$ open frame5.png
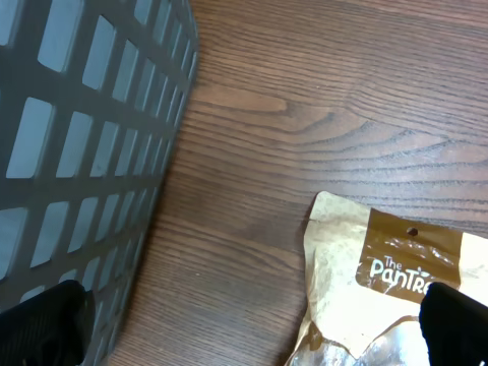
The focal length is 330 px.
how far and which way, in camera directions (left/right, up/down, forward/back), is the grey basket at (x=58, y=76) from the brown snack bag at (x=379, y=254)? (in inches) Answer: 6.3 in to the left / 3.5 in up / 5.2 in back
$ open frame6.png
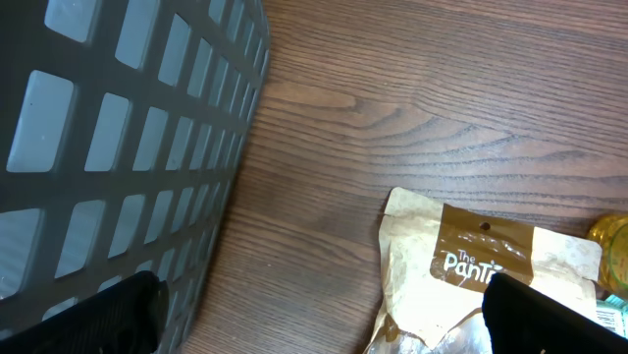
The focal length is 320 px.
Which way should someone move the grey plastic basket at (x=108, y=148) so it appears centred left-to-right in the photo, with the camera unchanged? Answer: Right
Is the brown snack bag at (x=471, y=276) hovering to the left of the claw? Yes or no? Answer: No
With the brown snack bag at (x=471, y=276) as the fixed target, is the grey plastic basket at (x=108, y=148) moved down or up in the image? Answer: Down
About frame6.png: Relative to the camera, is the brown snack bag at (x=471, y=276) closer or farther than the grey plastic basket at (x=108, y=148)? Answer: Farther
